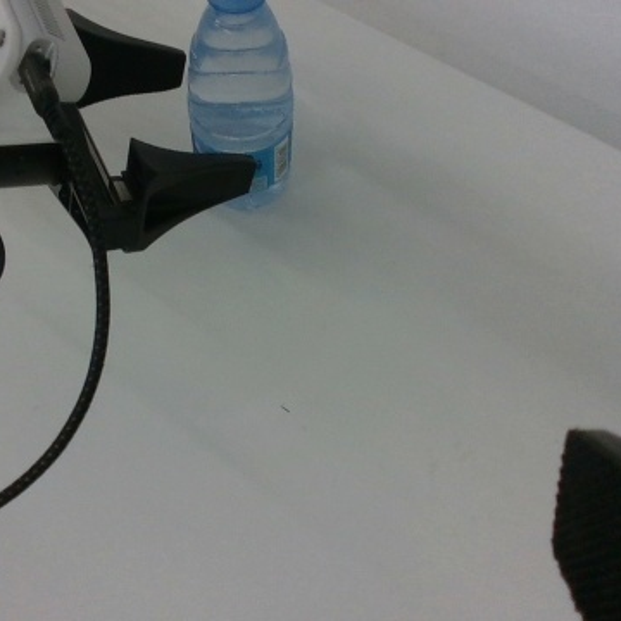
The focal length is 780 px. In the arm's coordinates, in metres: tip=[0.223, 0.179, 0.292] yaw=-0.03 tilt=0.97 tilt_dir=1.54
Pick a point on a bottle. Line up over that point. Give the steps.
Bottle: pixel (240, 76)
Where the gripper would land: below the image
Offset right in the image ≈ -0.008 m
Offset up in the image ≈ 0.329 m
Image right, in the arm's axes = (cos(yaw), sin(yaw)) = (cos(-0.03), sin(-0.03)) = (1.000, -0.030)
Image up, in the arm's axes = (-sin(yaw), cos(yaw)) = (0.030, 1.000)
Move = offset right · image right + offset up · image up = -0.008 · (1.000, -0.030) + 0.329 · (0.030, 1.000) = (0.002, 0.329) m
Goal = tip + move = (0.223, 0.179) + (0.002, 0.329) = (0.225, 0.508) m
Length of the move = √(0.002² + 0.329²) = 0.329 m
Lined up before the move (within 0.02 m)? 0.329 ≥ 0.02, so no
